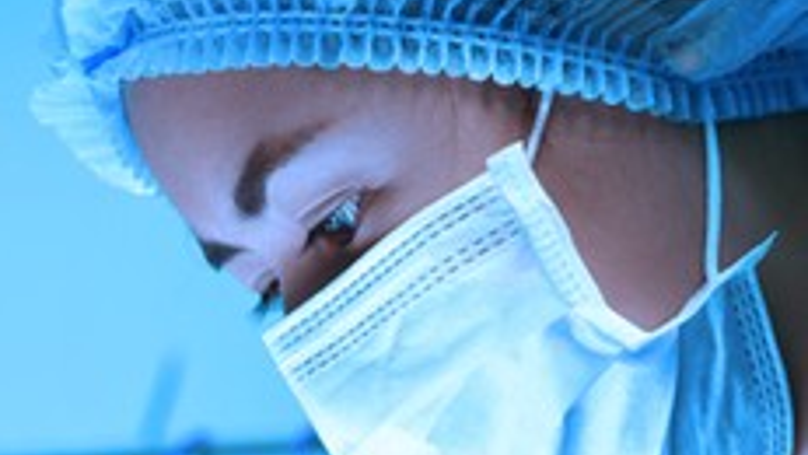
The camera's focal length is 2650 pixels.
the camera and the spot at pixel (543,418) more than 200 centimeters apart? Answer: Nope.
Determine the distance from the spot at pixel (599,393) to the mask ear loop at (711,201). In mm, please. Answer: 59
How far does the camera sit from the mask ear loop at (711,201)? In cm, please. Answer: 71.0
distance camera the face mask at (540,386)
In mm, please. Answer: 719
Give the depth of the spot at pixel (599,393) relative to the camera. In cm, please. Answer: 72.1
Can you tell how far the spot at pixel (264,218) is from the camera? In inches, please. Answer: 28.1
